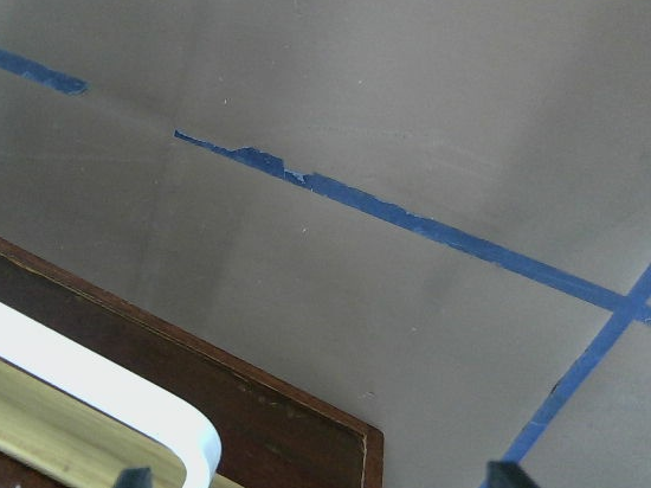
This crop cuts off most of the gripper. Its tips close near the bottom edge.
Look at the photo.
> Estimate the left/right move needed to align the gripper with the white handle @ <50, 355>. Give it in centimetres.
Left by 7.9 cm.
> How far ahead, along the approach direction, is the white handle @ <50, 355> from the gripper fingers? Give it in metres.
Approximately 0.008 m.
